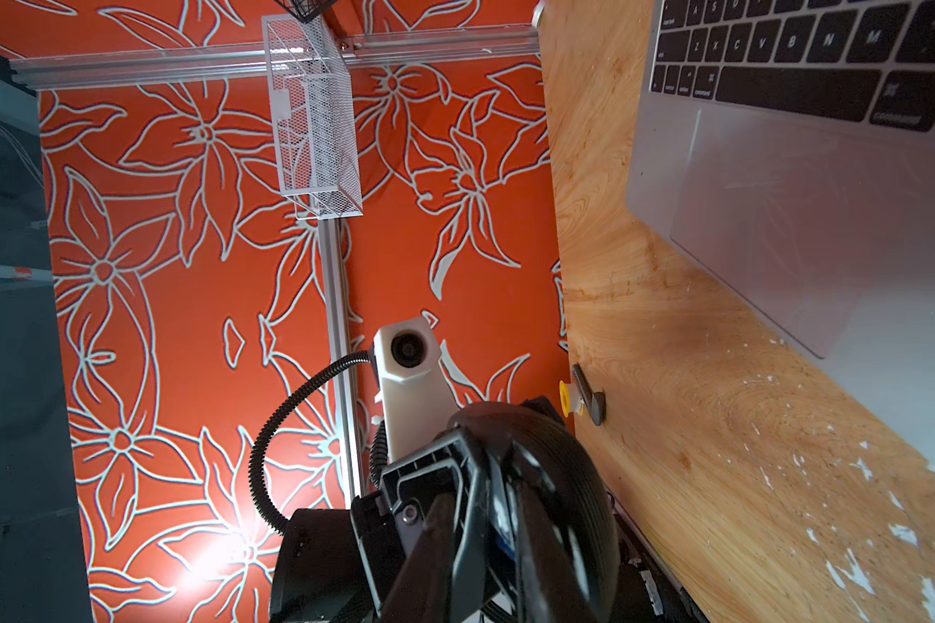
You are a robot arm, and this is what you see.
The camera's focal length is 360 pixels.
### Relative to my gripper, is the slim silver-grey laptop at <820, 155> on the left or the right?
Right

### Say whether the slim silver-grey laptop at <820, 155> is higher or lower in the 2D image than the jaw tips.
Higher

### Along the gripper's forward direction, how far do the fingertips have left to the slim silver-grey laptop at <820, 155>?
0.108 m

